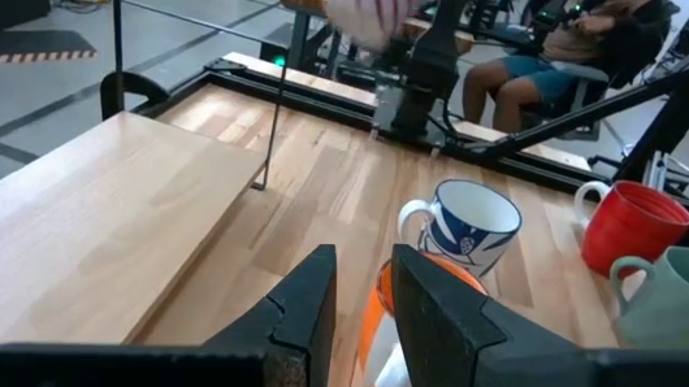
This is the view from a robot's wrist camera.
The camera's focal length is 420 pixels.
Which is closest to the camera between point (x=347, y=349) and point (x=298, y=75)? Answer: point (x=347, y=349)
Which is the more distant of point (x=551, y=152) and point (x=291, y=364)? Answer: point (x=551, y=152)
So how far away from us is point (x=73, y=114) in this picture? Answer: 2012 mm
